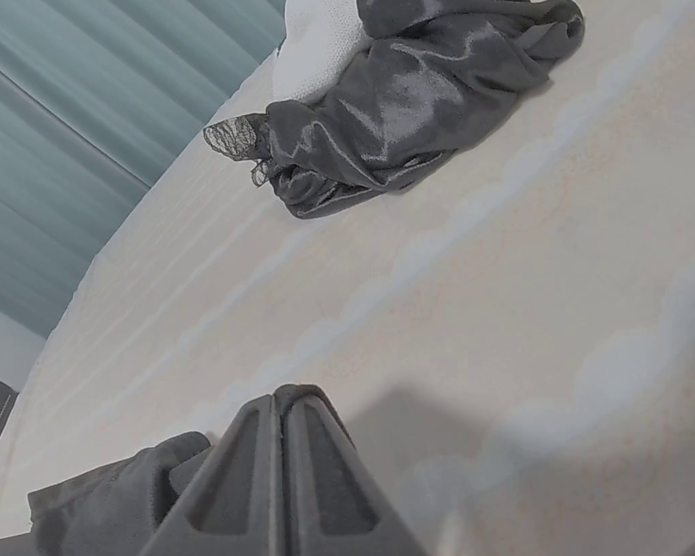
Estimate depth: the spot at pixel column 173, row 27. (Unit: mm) 1011 millimeters, roughly.
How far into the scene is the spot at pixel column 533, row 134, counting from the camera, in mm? I'd say 133 millimeters.
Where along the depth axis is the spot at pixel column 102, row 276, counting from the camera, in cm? Around 78.5 centimeters.
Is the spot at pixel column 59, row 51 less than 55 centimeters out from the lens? No
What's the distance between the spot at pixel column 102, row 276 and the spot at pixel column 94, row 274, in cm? Around 22.6 centimeters, point to point.
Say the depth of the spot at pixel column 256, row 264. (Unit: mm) It's about 234 millimeters away.
